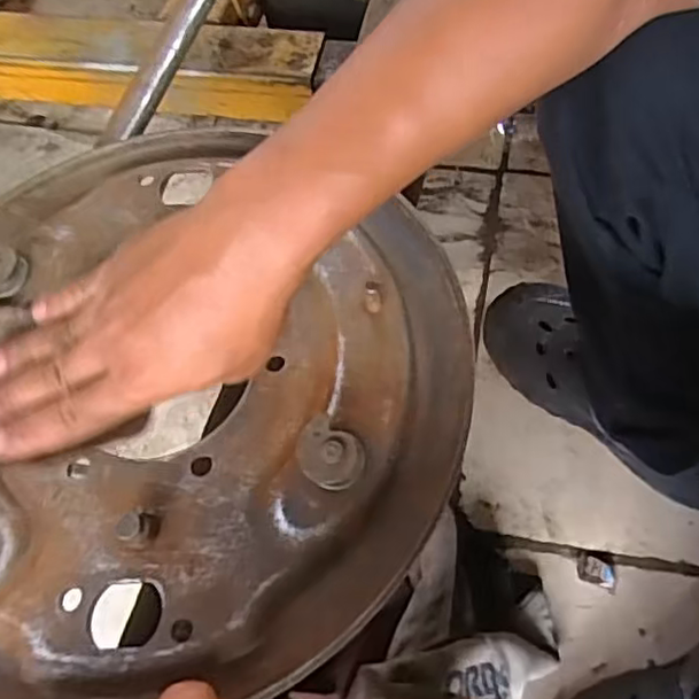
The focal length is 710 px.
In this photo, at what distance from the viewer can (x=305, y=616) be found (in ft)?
1.08

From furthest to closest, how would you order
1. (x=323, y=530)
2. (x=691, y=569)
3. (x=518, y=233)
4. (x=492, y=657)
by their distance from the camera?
1. (x=518, y=233)
2. (x=691, y=569)
3. (x=492, y=657)
4. (x=323, y=530)

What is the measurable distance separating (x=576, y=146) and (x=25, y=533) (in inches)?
12.62

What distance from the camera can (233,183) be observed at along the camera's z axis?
0.29 m

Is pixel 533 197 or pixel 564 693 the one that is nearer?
pixel 564 693

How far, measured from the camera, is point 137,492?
1.132ft

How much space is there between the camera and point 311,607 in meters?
0.33

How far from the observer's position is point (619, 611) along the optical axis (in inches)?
24.19

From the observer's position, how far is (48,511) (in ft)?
1.14

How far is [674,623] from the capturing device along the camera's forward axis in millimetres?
601

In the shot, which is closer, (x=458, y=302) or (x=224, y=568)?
(x=224, y=568)

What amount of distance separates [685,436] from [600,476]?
5.05 inches

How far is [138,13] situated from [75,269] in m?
0.72

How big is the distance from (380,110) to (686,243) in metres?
0.18

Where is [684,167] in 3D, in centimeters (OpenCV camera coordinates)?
(15.9, -8.7, 30.7)

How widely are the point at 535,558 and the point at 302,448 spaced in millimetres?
397

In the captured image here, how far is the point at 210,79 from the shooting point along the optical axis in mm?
704

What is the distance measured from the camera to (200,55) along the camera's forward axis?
2.276ft

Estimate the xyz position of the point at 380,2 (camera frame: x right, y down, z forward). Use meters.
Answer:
(0.022, -0.239, 0.453)

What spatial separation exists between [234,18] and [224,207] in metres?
0.55

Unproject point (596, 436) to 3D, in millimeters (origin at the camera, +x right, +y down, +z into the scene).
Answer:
(231, 76, 647)

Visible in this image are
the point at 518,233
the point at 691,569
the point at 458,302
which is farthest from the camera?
the point at 518,233

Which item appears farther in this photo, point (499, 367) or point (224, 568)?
point (499, 367)
